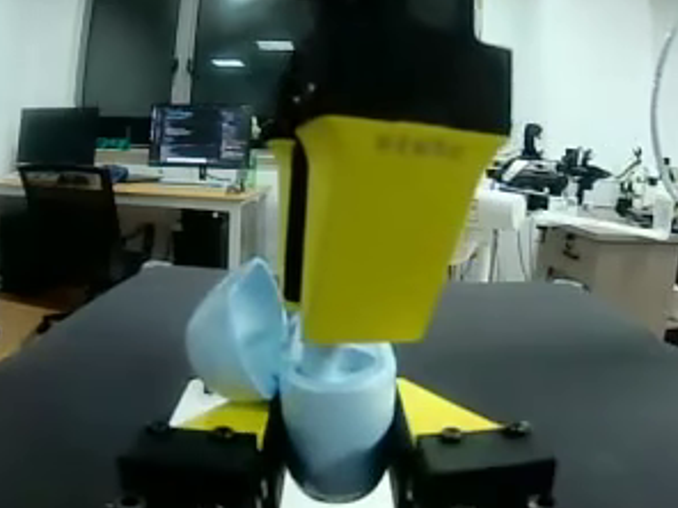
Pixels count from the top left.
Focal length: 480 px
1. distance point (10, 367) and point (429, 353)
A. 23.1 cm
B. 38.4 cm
B. 38.4 cm
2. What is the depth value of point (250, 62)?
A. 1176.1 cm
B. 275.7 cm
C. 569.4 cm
B. 275.7 cm
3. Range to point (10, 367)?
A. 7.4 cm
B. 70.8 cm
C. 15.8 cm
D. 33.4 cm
D. 33.4 cm
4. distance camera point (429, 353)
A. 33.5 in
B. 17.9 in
B. 17.9 in
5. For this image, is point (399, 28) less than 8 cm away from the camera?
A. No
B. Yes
B. Yes
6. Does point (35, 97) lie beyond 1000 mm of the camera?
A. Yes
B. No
A. Yes
